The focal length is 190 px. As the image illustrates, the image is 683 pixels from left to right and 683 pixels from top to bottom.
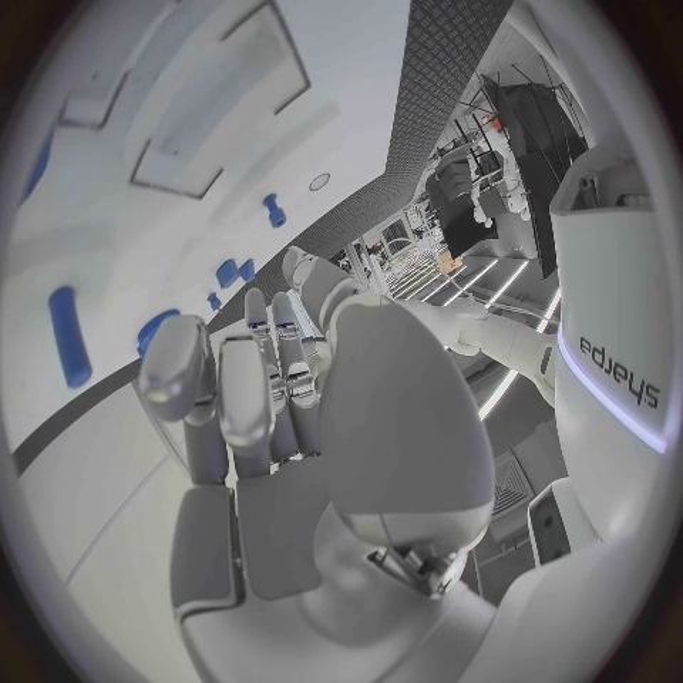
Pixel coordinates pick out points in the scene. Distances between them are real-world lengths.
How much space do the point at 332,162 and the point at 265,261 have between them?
15.9cm

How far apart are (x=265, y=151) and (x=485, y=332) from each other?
51.6 cm

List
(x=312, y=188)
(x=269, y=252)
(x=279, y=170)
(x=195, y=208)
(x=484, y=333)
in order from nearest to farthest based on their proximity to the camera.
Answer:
(x=195, y=208)
(x=279, y=170)
(x=312, y=188)
(x=269, y=252)
(x=484, y=333)

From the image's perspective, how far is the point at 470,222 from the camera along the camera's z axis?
8.791 feet

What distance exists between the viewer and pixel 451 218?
2.65 metres

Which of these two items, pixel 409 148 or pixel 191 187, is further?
pixel 409 148

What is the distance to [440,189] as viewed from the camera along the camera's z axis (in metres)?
1.61

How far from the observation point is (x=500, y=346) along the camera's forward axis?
0.35 m

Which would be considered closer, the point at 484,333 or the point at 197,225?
the point at 197,225

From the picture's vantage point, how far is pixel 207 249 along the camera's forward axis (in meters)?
0.13

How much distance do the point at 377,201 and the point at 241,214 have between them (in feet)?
0.98

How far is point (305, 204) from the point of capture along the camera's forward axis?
17.5 cm

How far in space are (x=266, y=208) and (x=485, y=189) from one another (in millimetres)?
2784

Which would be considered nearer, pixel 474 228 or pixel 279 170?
pixel 279 170

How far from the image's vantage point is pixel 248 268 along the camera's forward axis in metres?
0.21

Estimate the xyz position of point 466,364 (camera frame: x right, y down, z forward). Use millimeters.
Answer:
(2612, 390, 3277)

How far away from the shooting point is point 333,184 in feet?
0.56

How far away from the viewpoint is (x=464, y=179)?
1332mm

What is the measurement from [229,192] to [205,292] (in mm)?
142

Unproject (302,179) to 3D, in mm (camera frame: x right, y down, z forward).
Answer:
(-26, -103, 132)

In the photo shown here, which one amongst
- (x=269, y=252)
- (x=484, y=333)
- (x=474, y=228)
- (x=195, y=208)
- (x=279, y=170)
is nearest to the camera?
(x=195, y=208)

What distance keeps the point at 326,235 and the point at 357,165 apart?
0.21 meters

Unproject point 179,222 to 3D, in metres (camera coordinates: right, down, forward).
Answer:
(-0.089, -0.054, 0.081)
